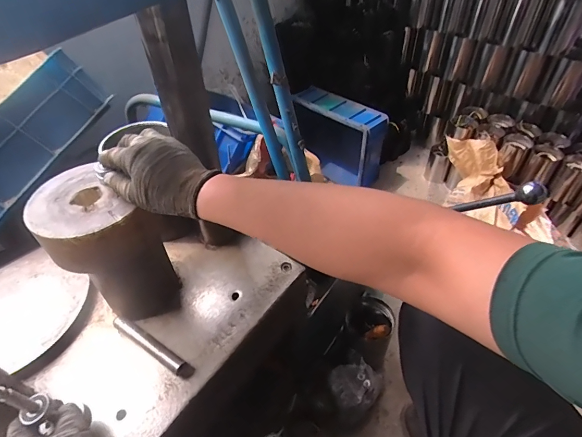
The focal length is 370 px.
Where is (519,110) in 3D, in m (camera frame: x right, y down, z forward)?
(0.842, -0.395, 1.351)

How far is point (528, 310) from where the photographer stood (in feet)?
0.816

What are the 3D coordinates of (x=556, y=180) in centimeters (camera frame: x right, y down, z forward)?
(86.8, -12.5, 119.8)

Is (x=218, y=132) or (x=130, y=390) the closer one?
(x=130, y=390)

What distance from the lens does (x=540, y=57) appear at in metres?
1.245

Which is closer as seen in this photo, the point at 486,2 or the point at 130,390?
the point at 130,390

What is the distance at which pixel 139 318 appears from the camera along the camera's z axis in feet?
1.910

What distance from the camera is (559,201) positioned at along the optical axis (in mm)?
1222

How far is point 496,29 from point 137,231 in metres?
1.427

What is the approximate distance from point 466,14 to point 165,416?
5.044ft

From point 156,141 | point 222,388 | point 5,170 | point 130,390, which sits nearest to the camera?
point 156,141

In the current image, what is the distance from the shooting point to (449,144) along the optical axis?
4.486 ft

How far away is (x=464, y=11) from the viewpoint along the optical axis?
1329mm

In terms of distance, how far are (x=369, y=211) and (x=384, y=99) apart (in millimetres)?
1285

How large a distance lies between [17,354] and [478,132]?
4.504ft

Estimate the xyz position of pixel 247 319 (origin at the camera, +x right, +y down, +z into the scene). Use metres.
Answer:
(-0.069, 0.160, 0.583)

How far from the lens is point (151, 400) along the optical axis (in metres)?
0.503

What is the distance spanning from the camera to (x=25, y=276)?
631 mm

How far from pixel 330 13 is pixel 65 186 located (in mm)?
1311

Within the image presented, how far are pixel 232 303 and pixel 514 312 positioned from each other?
439mm

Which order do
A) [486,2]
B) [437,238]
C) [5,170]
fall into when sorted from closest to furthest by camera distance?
1. [437,238]
2. [5,170]
3. [486,2]

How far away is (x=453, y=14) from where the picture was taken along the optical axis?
1355mm

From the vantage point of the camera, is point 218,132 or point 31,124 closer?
point 31,124
